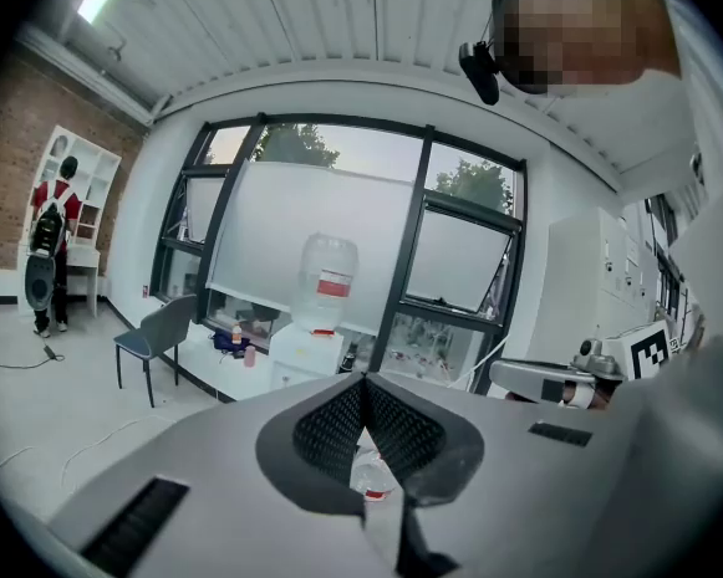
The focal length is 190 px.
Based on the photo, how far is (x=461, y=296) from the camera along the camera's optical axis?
1.45 m

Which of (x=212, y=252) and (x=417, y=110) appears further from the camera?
(x=212, y=252)

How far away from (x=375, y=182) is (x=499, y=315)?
1.45 meters

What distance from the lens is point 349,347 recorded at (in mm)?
1502

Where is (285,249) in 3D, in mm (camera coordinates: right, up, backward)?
(-615, 319, -1443)

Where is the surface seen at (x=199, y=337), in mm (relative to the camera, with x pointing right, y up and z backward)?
(-1338, -415, -1267)

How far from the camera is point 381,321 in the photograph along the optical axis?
1.30 metres

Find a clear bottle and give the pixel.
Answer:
[329, 277]

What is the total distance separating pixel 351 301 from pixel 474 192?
137.8 cm

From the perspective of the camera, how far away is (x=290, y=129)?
1.42 m

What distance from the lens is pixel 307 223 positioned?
1415 mm

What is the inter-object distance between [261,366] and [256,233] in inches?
42.62

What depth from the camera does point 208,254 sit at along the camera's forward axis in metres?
1.44

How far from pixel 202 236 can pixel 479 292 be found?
8.903 feet

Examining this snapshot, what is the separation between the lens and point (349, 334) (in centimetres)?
149.2

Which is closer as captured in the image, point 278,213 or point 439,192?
point 439,192

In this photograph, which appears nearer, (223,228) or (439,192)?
(439,192)

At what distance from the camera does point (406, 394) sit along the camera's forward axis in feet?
0.25
